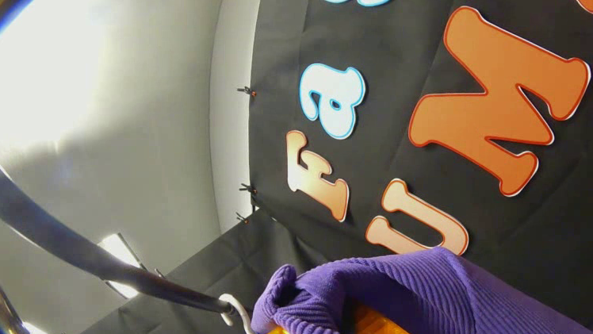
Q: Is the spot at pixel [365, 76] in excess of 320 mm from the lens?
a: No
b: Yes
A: b
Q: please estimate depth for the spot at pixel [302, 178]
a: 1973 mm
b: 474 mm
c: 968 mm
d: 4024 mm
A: c
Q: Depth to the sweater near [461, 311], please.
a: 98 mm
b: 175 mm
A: a
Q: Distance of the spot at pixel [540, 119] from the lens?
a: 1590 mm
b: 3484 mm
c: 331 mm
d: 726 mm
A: c
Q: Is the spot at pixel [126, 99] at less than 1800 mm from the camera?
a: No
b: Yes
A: b
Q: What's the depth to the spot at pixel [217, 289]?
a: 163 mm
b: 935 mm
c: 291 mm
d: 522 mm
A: b
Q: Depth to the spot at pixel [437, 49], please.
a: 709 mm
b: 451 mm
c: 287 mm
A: b
